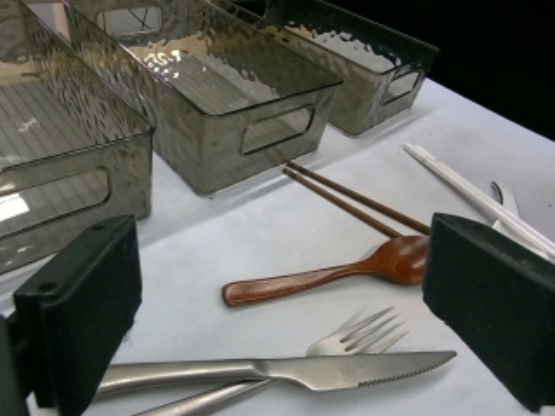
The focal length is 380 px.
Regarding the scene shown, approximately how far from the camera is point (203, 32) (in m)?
0.468

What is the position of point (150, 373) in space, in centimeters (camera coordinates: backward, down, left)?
(-19.4, 8.8, 6.8)

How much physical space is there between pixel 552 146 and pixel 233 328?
1.674 ft

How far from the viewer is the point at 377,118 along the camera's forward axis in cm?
44.1

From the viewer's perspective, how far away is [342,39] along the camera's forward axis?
51.5 cm

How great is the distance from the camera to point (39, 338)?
0.197ft

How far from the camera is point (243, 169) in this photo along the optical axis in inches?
12.51

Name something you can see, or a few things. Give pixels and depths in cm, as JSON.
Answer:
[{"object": "fork", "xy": [354, 333], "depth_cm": 24.5}, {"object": "knife", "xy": [293, 370], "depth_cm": 20.5}]

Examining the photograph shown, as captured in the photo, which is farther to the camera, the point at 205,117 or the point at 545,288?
the point at 205,117

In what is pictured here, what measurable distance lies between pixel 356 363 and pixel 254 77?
32.2 centimetres

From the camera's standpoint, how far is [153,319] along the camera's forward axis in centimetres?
22.0

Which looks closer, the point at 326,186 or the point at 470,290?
the point at 470,290

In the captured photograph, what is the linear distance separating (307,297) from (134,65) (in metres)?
0.230

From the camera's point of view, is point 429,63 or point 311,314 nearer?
point 311,314

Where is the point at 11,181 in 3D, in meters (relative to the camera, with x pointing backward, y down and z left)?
(-0.182, -0.014, 0.136)

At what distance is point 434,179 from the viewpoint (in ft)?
1.314

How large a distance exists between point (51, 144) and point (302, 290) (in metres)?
0.243

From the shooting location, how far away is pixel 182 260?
0.838ft
